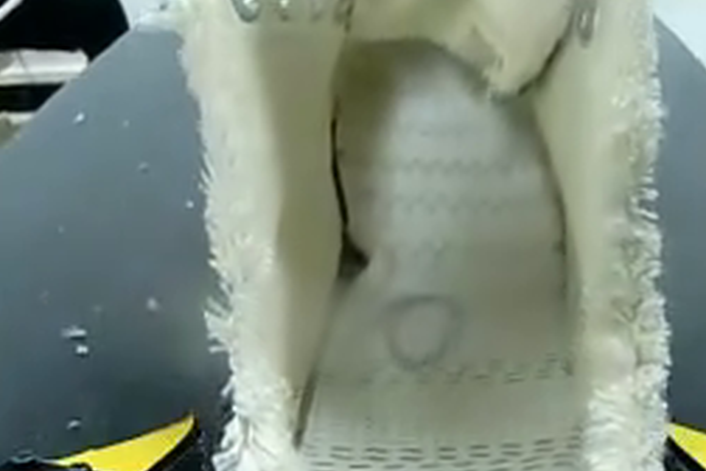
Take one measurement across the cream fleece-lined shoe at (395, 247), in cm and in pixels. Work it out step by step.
Real size ≈ 7.3 cm
Edges: (214, 263), (652, 226)
Size in the image = √((652 - 214)² + (263 - 226)²) = 440 px
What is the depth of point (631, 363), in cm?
9.0
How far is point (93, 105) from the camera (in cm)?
25.0
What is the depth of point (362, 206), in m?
0.186
